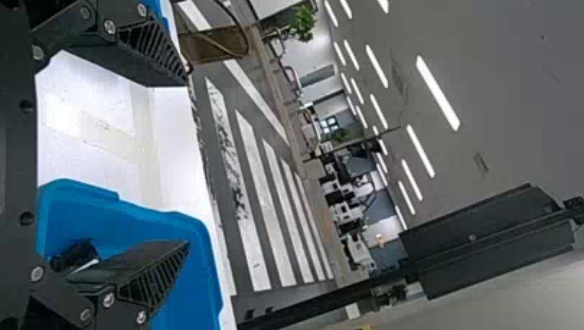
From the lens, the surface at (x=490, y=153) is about 369 centimeters away.
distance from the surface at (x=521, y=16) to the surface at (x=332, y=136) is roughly 520 centimeters
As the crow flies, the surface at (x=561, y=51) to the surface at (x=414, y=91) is 336 centimeters.
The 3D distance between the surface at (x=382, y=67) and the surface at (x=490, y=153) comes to 338 centimeters.
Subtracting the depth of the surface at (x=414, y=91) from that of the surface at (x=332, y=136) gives 205 centimeters.
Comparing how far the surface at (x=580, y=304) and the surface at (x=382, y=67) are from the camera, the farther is the surface at (x=382, y=67).
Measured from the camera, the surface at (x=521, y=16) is 236 centimeters away.
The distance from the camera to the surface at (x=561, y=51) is 212 centimeters.
